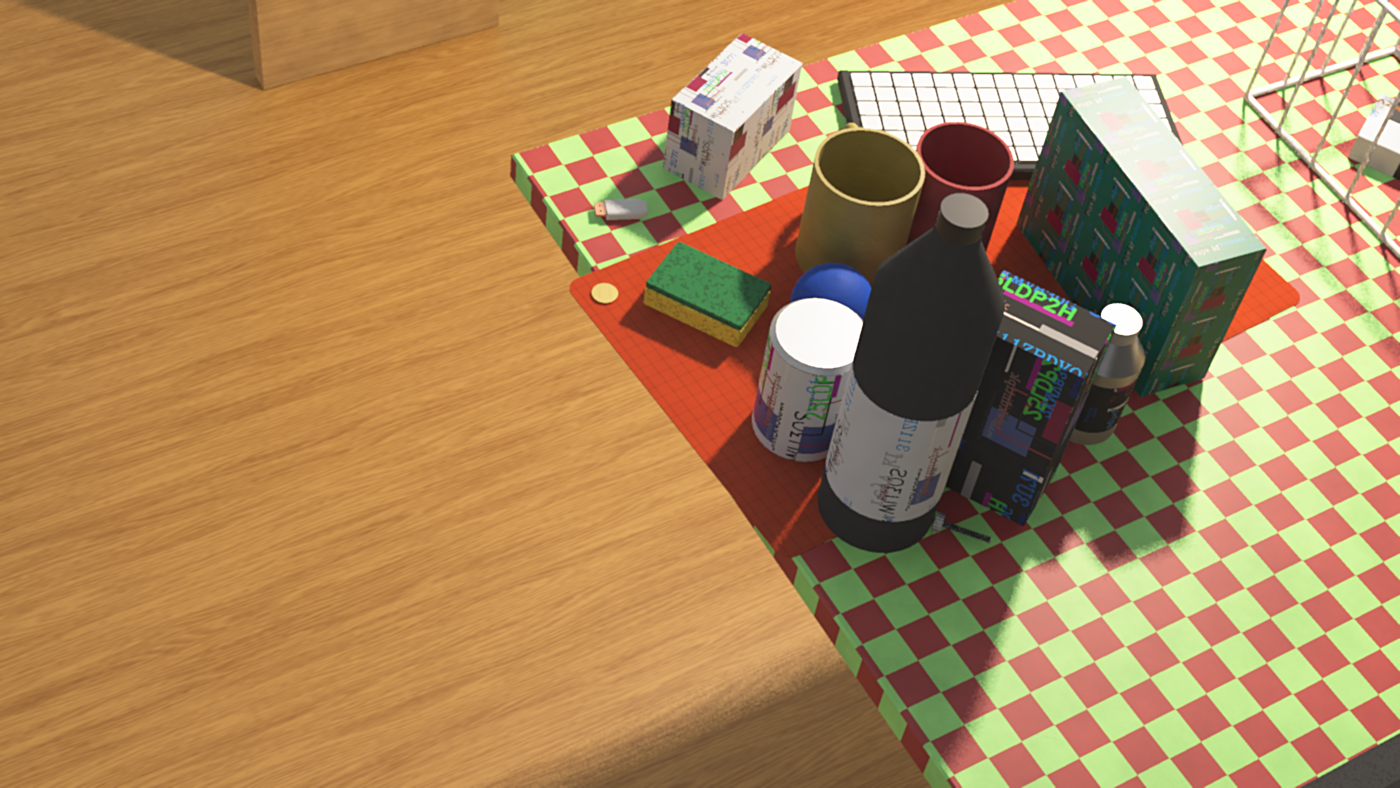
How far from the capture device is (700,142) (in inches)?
62.27

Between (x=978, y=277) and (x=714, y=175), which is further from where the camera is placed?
(x=714, y=175)

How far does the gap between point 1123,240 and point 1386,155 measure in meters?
0.379

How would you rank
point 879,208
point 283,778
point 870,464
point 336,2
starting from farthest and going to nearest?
point 336,2 > point 283,778 > point 879,208 > point 870,464

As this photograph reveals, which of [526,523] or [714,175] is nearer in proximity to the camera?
[714,175]

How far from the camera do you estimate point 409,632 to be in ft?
7.780

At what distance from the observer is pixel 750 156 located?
5.309ft

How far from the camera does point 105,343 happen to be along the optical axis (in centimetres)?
261.1

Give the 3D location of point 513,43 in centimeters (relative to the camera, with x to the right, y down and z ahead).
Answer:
(-30.4, -57.2, 309.9)

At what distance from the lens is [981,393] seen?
1352mm

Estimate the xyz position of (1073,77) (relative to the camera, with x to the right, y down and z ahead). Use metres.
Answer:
(0.342, -0.290, 1.743)

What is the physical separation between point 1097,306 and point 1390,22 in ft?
1.866

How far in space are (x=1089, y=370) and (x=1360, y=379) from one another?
381 mm

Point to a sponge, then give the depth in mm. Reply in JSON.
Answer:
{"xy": [707, 293], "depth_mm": 1504}

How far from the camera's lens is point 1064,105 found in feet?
4.968

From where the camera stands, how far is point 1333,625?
1.398 meters

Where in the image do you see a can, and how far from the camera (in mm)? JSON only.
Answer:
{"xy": [804, 378], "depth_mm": 1363}

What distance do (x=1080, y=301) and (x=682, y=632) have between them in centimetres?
98.9

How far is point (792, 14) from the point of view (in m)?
3.224
